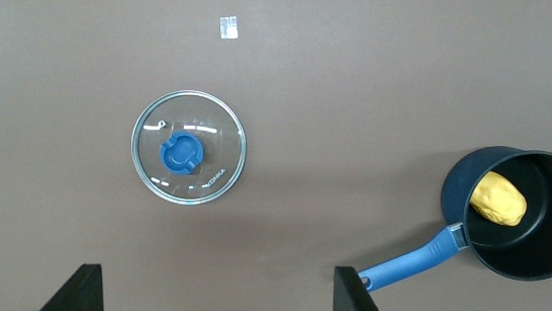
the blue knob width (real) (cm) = 6.1
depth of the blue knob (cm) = 54.5
